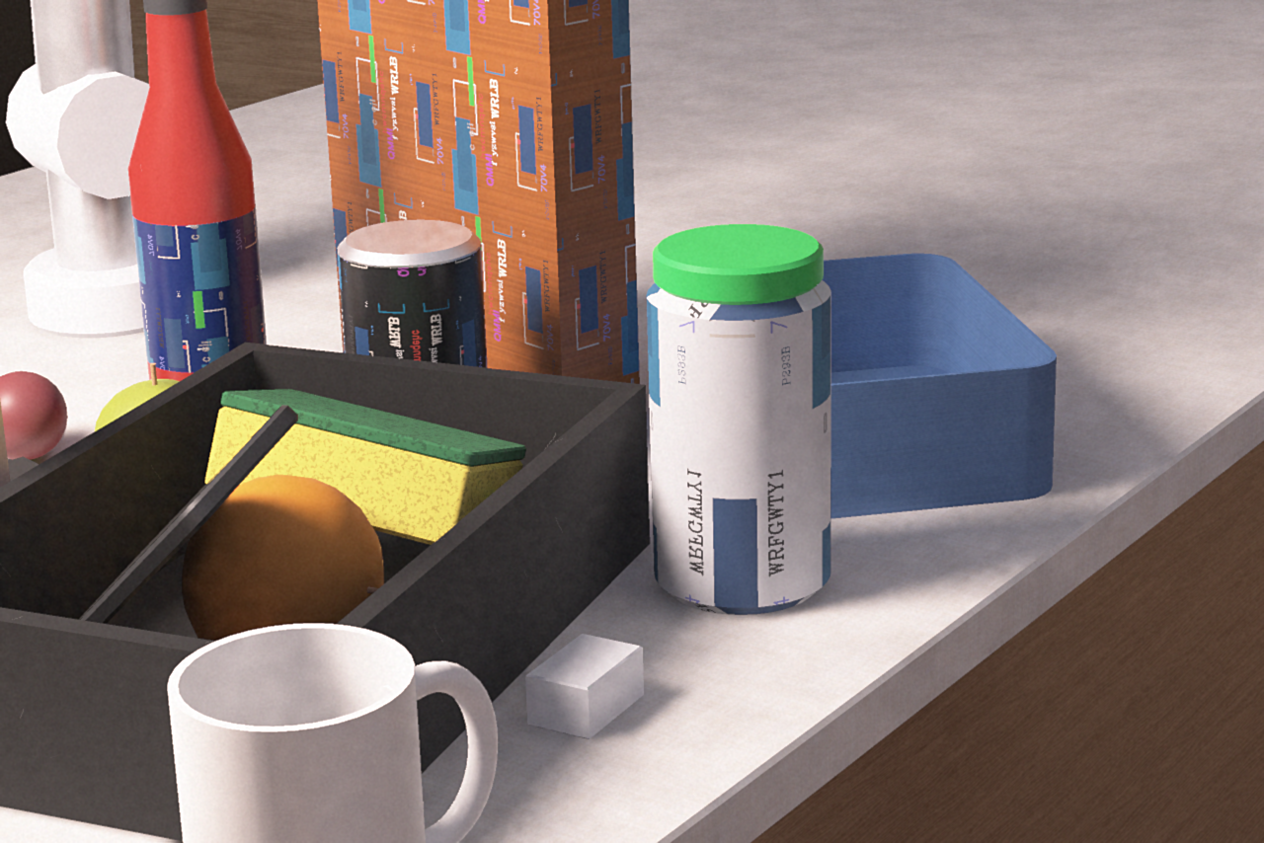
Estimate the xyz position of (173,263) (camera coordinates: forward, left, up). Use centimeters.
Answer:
(121.3, 22.2, 7.7)

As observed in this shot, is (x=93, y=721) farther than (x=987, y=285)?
No

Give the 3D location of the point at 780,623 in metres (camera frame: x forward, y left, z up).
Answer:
(1.036, -0.061, -0.084)

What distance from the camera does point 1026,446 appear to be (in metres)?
1.15

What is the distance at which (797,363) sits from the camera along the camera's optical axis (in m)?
1.01

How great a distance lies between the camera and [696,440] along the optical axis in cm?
101.7

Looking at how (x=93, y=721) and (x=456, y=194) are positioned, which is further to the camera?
(x=456, y=194)

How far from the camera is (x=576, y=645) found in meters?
0.97

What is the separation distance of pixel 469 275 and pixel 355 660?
36.3 cm

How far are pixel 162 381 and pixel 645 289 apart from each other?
0.39 metres

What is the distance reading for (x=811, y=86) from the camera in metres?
1.98

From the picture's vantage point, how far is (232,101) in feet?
17.77

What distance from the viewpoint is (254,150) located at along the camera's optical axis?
6.020 ft

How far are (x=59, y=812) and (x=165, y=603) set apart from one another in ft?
0.59

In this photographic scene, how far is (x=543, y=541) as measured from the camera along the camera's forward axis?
3.286 ft

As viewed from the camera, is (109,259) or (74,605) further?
(109,259)

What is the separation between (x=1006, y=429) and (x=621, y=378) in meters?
0.21
